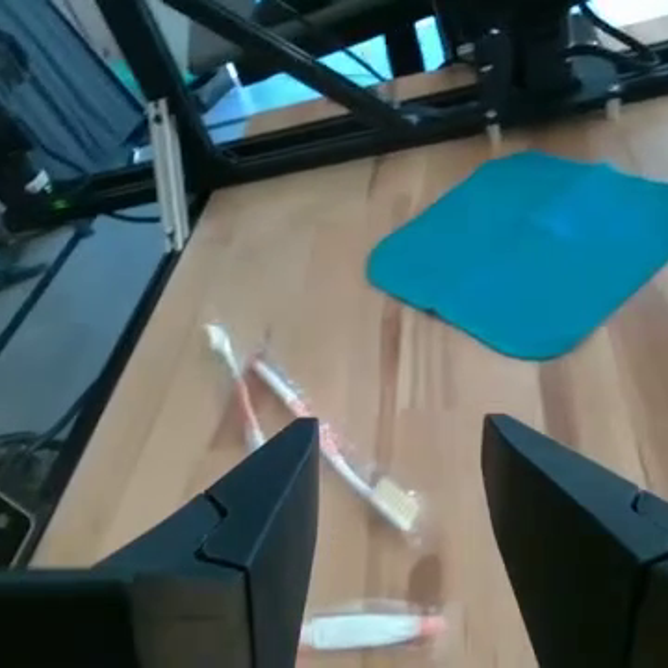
lateral correction for the flat teal lid: right
end effector approach distance the flat teal lid: 34 cm
